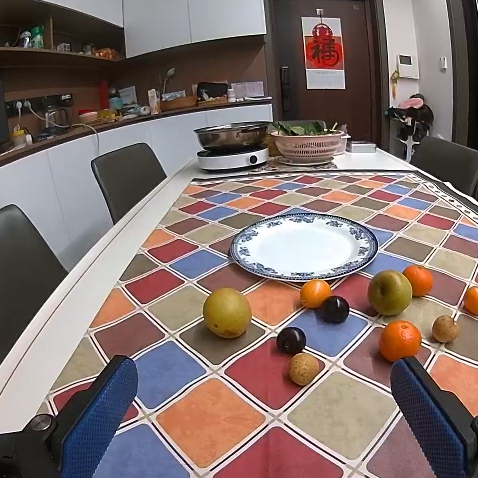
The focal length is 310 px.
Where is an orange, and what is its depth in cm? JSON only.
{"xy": [399, 340], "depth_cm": 24.8}
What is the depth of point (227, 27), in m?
1.593
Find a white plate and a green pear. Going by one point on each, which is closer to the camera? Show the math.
White plate: at (293, 245), depth ≈ 47.4 cm
Green pear: at (391, 288), depth ≈ 29.7 cm
Compare the depths: 29.7 < 47.4
Closer: green pear
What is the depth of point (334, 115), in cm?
235.7
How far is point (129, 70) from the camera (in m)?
1.920
